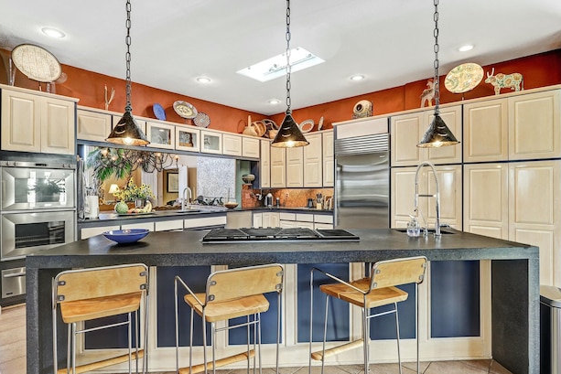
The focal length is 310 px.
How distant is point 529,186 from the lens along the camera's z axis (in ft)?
11.3

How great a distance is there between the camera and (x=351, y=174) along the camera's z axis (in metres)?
4.93

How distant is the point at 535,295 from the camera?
206cm

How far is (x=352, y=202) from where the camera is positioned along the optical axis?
193 inches

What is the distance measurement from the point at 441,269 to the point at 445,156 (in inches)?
85.3

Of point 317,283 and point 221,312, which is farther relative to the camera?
point 317,283

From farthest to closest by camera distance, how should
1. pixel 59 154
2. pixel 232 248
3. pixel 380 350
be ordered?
pixel 59 154 > pixel 380 350 > pixel 232 248

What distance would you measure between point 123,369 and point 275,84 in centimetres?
396

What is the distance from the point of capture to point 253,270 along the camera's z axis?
1.62m

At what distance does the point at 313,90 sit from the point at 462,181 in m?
2.58

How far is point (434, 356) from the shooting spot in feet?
7.73

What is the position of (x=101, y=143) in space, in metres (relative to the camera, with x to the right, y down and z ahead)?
(-2.34, -0.57, 4.01)

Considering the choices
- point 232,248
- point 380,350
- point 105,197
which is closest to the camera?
point 232,248

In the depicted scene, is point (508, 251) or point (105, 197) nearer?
point (508, 251)

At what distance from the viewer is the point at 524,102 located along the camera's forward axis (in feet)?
11.4

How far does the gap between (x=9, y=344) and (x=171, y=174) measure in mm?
2977

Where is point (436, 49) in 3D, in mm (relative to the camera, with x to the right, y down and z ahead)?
(1255, -1101, 2509)

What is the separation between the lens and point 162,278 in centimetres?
216

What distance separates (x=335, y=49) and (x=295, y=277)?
268 cm

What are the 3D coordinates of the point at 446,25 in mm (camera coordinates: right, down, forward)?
(1627, -1591, 3074)

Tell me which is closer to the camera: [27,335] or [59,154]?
[27,335]

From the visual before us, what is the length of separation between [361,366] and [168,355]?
1394mm

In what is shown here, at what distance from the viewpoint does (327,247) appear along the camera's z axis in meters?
2.00
